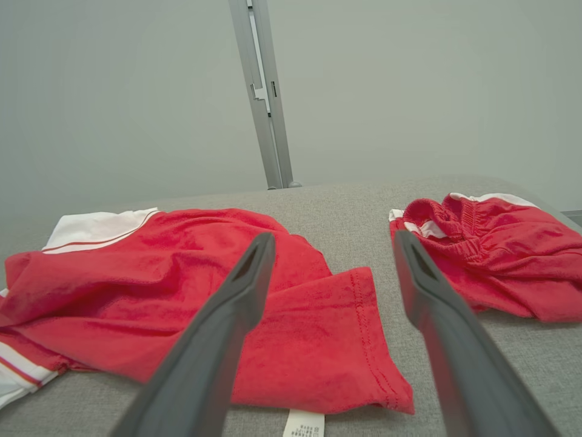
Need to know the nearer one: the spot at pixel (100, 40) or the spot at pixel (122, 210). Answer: spot at pixel (122, 210)
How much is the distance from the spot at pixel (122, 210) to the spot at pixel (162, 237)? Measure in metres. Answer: 0.190
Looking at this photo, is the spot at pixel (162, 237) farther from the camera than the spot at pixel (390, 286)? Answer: Yes
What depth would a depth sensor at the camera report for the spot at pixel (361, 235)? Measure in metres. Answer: 0.344
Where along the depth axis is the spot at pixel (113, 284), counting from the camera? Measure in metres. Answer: 0.271
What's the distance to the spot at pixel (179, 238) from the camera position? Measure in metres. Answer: 0.357
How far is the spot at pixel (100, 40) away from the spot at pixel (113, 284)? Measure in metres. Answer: 0.688
